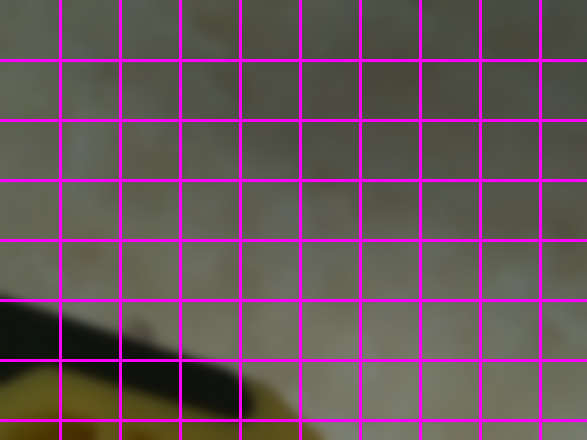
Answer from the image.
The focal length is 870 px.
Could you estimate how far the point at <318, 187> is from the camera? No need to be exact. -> 14 inches
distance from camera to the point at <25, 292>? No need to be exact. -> 16 inches
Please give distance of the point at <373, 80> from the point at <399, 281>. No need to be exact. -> 3 inches
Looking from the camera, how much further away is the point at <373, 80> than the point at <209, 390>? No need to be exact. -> 10 inches
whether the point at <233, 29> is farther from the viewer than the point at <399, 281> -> yes
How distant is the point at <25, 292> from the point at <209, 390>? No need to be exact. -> 12 inches
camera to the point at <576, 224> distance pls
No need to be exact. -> 12 inches
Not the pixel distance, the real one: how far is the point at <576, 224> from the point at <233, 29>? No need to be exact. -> 7 inches
